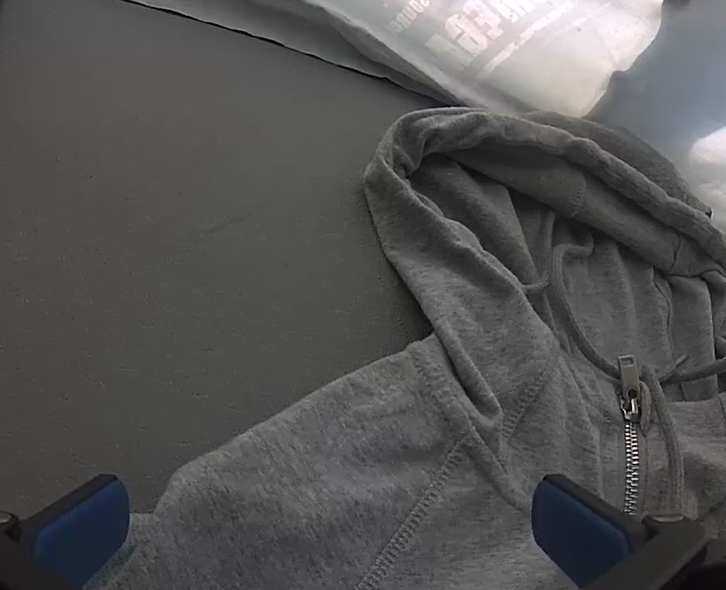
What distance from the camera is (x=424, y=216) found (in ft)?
0.88

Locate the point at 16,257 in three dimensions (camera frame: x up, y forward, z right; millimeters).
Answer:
(16, 213, -134)

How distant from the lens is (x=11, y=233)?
21.9cm

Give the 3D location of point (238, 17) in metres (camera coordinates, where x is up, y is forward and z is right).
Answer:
(0.173, 0.351, -0.075)

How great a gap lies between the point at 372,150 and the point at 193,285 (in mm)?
133

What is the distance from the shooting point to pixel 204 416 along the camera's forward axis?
20.4 centimetres

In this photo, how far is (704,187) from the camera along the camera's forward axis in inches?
15.37

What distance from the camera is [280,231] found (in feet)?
0.87

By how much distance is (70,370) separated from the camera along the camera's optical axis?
19.6 cm

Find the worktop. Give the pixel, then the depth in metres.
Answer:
(1, 270), 0.208 metres

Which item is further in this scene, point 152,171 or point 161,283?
point 152,171

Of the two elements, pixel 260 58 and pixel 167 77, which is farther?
pixel 260 58

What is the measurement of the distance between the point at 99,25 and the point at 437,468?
1.005 ft

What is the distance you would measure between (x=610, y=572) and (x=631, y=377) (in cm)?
20.1

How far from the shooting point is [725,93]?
0.33 meters

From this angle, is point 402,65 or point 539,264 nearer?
point 539,264

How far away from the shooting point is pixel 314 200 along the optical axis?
0.930ft

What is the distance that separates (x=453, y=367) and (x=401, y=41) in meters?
0.23
